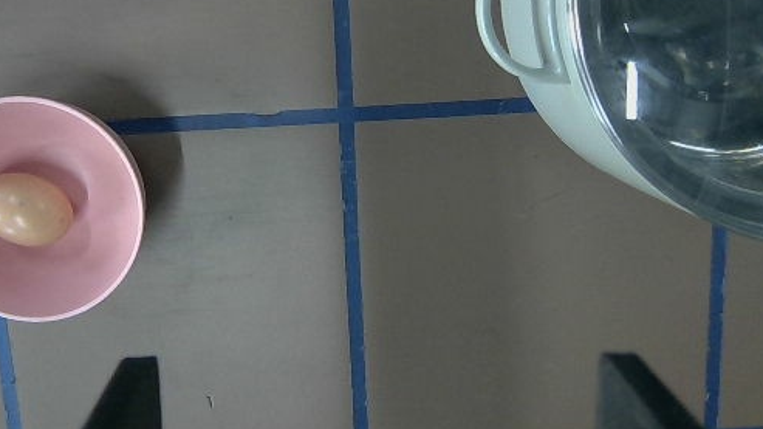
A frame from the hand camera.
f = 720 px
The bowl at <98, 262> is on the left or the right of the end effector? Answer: Left
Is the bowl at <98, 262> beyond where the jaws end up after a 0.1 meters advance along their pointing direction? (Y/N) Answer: Y
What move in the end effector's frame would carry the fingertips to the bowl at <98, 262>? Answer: Left 0.151 meters, down 0.065 meters, forward 0.284 meters
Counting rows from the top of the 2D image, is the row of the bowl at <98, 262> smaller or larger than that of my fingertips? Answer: Smaller
